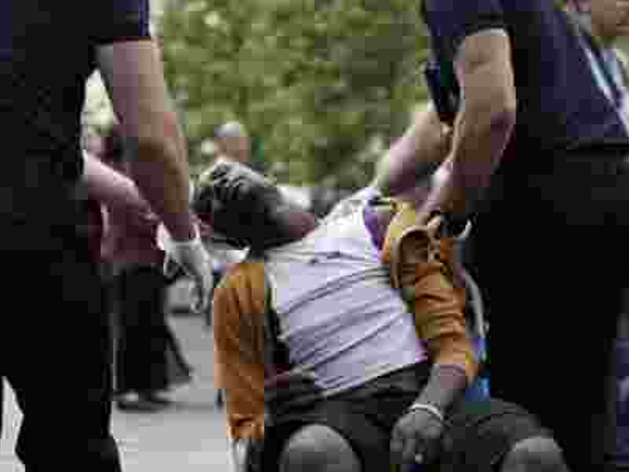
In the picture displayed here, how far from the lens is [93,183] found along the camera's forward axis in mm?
4282

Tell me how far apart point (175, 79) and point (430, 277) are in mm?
26970

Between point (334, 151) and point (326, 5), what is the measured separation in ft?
8.30

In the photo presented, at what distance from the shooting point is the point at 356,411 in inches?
139

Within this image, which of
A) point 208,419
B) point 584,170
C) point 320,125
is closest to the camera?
point 584,170

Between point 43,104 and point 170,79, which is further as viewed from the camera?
point 170,79

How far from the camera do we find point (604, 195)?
4.14 metres

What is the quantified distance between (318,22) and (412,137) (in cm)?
2323

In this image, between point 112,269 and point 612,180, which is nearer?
point 612,180

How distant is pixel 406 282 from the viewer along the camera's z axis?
381cm

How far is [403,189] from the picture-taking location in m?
4.81

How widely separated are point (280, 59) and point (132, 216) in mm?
24764

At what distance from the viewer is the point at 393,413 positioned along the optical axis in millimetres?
3587

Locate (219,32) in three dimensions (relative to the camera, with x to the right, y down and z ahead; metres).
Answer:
(-1.79, -3.85, 30.48)

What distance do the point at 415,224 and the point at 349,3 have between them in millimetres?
23750

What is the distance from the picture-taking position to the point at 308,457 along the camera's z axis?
3.33 meters

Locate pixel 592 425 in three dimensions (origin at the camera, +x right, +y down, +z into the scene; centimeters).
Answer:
(71, 48, 410)

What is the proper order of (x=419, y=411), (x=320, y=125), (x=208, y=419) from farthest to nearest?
1. (x=320, y=125)
2. (x=208, y=419)
3. (x=419, y=411)

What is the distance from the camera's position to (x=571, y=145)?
4.15m

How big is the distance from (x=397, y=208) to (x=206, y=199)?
1.53 ft

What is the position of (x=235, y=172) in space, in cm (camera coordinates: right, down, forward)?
(-19, -16, 393)

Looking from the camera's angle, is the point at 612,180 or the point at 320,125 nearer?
the point at 612,180

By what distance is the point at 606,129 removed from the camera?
422 cm
